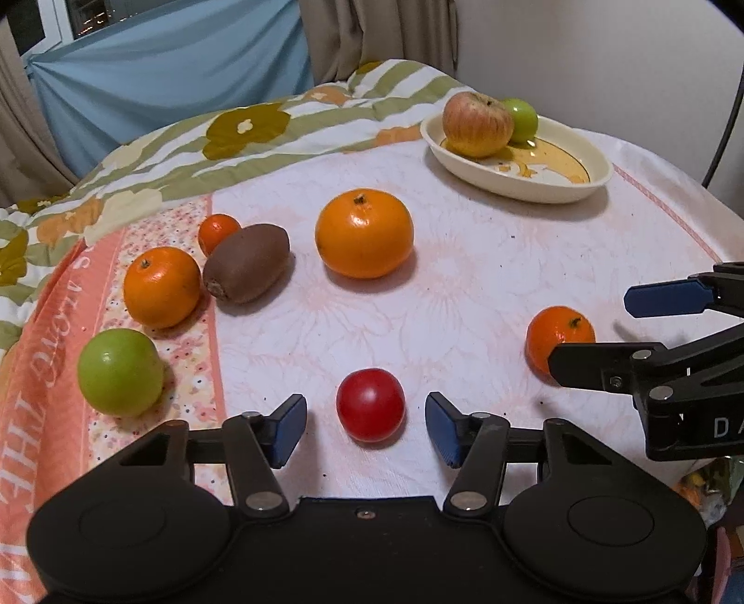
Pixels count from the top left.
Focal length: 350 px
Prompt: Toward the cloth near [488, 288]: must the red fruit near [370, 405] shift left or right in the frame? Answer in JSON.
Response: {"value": "right"}

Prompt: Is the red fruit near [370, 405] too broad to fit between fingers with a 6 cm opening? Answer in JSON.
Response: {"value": false}

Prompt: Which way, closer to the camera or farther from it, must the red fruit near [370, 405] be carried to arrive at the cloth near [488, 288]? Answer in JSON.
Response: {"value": "farther"}

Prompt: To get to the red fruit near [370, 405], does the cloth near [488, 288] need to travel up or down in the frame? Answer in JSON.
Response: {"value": "down"}

